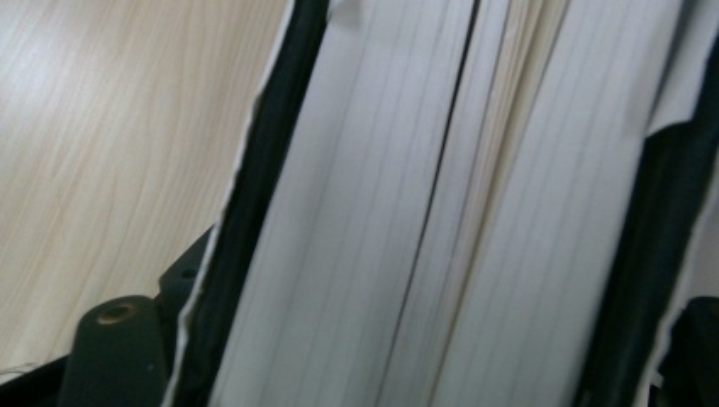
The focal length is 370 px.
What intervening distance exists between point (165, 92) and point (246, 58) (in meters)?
0.067

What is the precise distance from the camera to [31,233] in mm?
262

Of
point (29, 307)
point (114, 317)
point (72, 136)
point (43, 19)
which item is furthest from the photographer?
point (43, 19)

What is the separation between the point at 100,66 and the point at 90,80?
0.044ft

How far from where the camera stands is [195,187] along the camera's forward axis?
10.32 inches

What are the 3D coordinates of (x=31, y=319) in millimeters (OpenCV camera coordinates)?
(-224, 79, 249)

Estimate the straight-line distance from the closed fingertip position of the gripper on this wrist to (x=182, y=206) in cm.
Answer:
19.9

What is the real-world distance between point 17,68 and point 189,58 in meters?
0.142

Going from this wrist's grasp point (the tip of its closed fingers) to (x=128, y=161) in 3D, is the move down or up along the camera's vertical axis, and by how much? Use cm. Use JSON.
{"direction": "up", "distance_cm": 3.8}

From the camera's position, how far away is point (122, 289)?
25.0 cm

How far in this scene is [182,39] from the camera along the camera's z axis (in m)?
0.287

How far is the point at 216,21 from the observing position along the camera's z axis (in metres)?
0.289

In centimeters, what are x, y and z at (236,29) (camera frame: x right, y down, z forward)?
(-9.7, -13.6, 28.7)

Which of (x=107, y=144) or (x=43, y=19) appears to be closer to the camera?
(x=107, y=144)

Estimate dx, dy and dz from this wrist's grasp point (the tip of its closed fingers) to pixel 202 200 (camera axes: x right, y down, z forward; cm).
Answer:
(-12.1, -0.9, 14.6)

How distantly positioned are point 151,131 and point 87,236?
87 mm

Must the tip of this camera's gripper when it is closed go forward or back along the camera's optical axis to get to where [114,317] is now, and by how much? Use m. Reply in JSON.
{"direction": "back", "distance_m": 0.052}

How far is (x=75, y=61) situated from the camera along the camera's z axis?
0.290 metres

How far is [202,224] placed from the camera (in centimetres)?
25.6

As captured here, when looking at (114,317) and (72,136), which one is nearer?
(114,317)

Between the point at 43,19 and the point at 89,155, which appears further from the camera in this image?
the point at 43,19

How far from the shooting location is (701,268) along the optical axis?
0.927 feet

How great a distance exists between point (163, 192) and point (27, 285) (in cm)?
11.1

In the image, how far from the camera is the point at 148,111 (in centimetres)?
27.6

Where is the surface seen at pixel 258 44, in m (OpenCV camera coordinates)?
(-0.078, -0.123, 0.283)

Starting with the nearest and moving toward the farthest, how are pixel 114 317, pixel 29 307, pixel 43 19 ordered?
pixel 114 317 < pixel 29 307 < pixel 43 19
